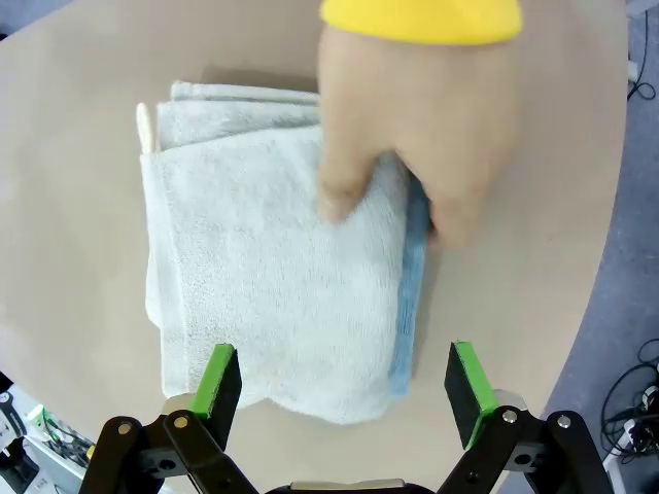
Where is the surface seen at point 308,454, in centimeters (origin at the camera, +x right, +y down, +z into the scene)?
(-2.1, 18.9, 31.4)

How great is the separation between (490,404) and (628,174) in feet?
3.829

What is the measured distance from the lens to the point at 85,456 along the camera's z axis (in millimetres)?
737

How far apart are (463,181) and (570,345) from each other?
0.167 m

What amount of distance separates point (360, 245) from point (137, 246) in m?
0.210

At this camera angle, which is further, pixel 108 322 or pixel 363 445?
pixel 108 322

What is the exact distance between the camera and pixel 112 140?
0.272 meters

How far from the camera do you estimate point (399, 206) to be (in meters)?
0.187

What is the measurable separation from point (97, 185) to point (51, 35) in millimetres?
187

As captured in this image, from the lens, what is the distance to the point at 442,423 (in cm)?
26.7

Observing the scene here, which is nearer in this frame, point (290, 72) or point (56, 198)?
point (290, 72)

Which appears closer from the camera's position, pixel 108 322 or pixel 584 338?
pixel 108 322

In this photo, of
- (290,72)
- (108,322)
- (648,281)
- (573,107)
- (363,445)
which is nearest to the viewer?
(573,107)

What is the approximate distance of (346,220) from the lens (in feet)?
0.623

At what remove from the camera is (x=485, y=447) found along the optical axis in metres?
0.079

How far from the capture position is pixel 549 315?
22.0 cm

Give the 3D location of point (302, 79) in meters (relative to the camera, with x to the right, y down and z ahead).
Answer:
(-0.018, -0.110, 0.220)

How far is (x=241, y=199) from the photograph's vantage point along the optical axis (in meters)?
0.199

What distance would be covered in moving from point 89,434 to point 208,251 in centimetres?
48.8

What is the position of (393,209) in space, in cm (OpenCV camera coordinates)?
(3.2, -2.2, 18.7)

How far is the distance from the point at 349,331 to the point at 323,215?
6.8 cm

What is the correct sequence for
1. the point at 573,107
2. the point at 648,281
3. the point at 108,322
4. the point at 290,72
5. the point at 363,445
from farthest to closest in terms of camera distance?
the point at 648,281
the point at 108,322
the point at 363,445
the point at 290,72
the point at 573,107

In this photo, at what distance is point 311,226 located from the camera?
0.197 metres
